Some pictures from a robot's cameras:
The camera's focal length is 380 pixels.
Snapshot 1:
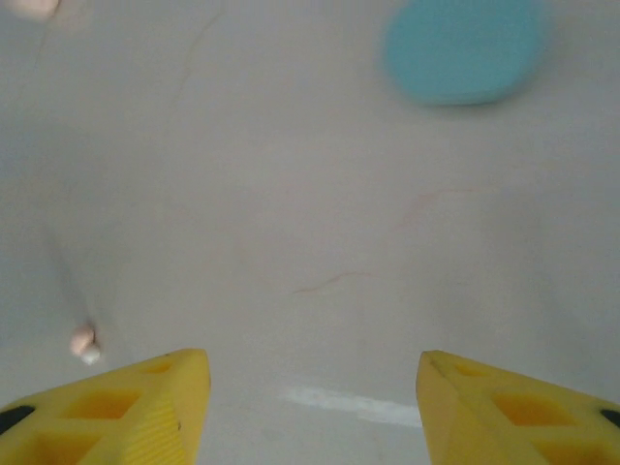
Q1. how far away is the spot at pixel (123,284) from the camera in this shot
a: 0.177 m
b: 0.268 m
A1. b

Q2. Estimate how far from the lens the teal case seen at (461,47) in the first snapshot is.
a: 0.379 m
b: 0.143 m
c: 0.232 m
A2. b

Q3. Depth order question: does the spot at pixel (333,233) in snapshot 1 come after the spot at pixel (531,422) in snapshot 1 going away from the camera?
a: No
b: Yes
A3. b

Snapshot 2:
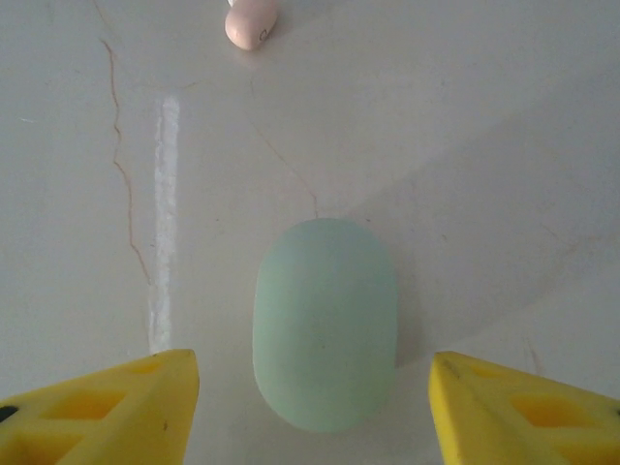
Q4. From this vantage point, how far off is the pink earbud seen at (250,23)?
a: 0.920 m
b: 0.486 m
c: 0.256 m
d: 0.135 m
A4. d

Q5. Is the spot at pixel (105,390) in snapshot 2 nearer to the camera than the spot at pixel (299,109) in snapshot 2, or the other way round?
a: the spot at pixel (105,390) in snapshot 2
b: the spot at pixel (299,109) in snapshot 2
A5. a

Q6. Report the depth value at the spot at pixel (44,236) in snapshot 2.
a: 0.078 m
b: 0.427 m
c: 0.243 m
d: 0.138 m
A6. d

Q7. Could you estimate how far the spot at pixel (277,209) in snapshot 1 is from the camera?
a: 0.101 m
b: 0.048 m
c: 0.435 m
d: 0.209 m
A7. d

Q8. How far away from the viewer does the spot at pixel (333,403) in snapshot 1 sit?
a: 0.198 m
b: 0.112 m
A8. a

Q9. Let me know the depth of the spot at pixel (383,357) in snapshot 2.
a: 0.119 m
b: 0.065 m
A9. a

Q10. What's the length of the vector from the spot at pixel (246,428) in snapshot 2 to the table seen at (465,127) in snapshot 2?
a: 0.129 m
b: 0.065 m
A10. a

